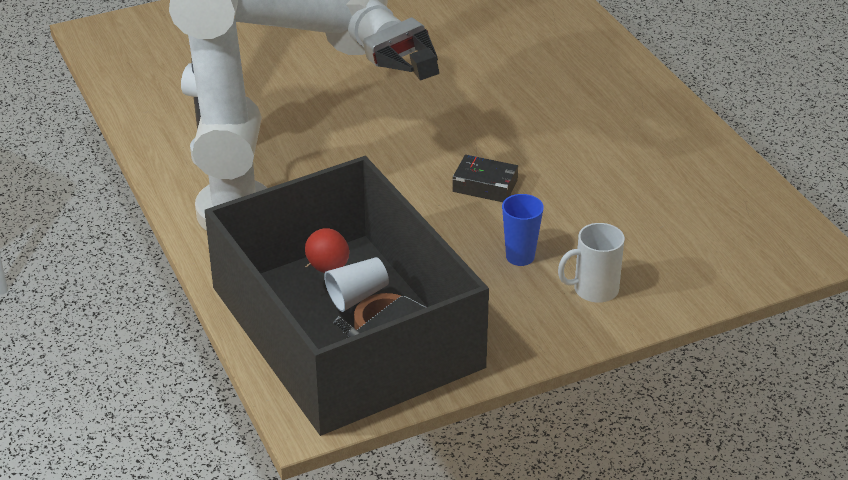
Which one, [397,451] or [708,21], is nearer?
[397,451]

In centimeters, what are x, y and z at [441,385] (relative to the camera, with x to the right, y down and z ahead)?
(2.8, 23.1, 247.6)

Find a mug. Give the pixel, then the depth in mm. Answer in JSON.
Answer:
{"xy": [596, 262], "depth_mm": 2579}

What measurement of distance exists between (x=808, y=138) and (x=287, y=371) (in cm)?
211.9

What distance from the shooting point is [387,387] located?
7.910 feet

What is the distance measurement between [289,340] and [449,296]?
0.965 ft

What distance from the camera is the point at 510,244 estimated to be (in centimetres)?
268.0

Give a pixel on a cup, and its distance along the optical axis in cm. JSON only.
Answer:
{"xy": [521, 227], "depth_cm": 264.1}

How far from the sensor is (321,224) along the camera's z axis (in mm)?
2695

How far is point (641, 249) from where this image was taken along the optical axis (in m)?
2.741

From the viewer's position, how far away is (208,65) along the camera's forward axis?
2570mm

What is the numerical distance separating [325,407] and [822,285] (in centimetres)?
90.2

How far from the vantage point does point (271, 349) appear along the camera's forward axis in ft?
8.116

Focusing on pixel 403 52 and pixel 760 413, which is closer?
pixel 403 52

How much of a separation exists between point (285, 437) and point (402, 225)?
42.6 centimetres

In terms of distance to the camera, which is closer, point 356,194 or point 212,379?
point 356,194

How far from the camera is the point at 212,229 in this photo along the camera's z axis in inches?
100.37

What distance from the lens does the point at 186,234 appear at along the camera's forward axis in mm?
2773

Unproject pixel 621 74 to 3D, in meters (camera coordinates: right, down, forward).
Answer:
(0.402, -0.337, 3.173)
